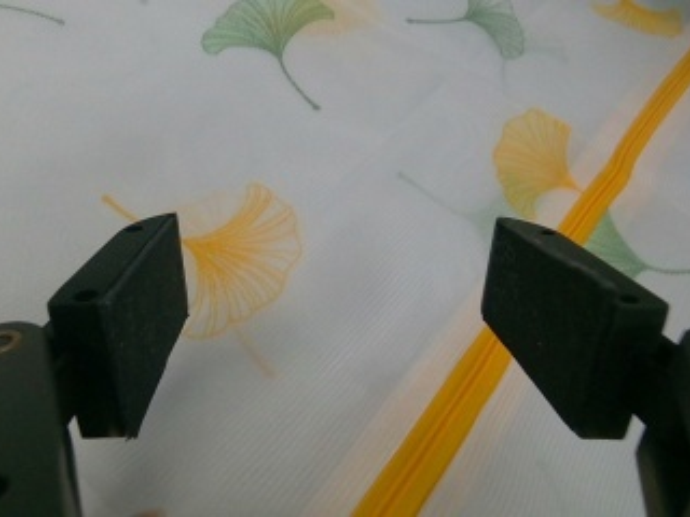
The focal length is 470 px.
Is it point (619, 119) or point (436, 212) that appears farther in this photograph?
point (619, 119)

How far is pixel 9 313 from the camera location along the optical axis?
0.383 feet

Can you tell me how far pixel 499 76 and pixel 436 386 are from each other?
142 mm

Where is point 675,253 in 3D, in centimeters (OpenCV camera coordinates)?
(12.5, -0.2, 18.8)

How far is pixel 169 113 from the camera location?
15.9 centimetres

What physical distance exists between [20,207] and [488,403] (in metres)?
0.15

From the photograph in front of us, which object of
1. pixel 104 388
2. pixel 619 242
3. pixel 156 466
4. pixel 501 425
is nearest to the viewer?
pixel 104 388

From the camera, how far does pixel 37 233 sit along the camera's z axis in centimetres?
12.8

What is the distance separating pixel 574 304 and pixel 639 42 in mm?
232

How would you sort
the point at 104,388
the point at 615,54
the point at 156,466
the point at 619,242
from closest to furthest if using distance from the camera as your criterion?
1. the point at 104,388
2. the point at 156,466
3. the point at 619,242
4. the point at 615,54

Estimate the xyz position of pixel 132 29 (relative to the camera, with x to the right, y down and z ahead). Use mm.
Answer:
(-81, -87, 170)

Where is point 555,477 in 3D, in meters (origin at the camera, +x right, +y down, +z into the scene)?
(0.059, 0.062, 0.138)

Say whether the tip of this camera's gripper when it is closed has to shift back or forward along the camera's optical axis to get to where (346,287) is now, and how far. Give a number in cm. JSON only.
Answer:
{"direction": "forward", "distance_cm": 3.9}

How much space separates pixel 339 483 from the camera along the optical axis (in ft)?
0.40

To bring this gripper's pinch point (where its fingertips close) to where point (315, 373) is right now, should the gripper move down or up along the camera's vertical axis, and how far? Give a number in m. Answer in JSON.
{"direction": "down", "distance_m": 0.037}

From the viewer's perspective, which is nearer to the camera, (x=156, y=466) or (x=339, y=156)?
(x=156, y=466)

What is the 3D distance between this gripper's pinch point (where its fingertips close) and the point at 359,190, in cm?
6.1

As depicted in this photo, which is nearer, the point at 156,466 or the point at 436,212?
the point at 156,466

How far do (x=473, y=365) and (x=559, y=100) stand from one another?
0.435 feet

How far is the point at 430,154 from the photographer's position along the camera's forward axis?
180mm

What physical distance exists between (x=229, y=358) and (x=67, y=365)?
2.43 inches

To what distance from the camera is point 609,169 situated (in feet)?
0.66

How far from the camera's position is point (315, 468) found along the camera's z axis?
0.12 meters

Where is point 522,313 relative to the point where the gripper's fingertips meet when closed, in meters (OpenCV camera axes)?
(0.039, 0.015, -0.015)

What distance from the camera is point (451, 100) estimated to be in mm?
196

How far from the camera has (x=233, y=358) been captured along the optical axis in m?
0.13

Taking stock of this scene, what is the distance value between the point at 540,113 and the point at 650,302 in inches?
5.99
